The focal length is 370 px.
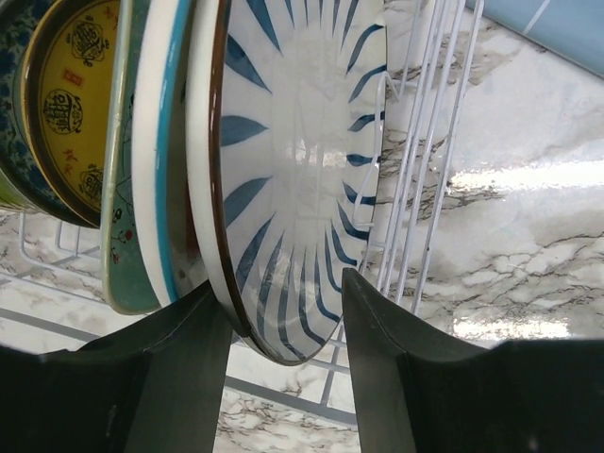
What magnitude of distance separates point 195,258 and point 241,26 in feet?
0.239

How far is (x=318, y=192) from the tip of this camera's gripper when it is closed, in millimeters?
61

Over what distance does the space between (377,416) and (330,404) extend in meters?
0.248

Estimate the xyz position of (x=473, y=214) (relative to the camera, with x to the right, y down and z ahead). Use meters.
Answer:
(0.123, -0.012, 0.267)

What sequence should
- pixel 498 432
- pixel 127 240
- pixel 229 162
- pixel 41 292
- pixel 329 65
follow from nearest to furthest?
1. pixel 498 432
2. pixel 229 162
3. pixel 127 240
4. pixel 329 65
5. pixel 41 292

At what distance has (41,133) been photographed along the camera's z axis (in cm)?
18.0

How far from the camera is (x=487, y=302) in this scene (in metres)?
0.270

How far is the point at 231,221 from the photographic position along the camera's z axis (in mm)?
125

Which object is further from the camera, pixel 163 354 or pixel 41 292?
pixel 41 292

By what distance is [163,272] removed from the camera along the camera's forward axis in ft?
0.324

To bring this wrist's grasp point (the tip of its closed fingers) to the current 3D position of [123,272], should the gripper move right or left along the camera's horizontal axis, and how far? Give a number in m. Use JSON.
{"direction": "left", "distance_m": 0.073}

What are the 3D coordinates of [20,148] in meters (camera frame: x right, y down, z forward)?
(-0.154, -0.044, 0.197)

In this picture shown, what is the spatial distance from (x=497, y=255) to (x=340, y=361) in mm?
145

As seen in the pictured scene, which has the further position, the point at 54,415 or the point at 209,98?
the point at 209,98

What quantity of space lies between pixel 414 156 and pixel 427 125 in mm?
24

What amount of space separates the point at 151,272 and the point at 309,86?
0.360ft

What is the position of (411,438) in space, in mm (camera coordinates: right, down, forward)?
(18, 35, 61)

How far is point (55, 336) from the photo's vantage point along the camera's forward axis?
0.354 metres

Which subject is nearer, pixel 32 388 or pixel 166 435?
pixel 32 388

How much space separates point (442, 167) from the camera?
26.9 centimetres

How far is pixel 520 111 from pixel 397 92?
0.085 meters

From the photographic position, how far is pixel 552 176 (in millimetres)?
254

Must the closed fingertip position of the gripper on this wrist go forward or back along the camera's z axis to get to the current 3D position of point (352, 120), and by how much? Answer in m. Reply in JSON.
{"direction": "forward", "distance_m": 0.069}

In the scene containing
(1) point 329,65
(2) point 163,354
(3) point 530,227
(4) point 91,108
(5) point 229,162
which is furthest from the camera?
(3) point 530,227

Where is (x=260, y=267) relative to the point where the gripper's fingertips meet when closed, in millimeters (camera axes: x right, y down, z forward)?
(-11, -4, 0)

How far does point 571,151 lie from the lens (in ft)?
0.822

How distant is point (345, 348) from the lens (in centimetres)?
29.5
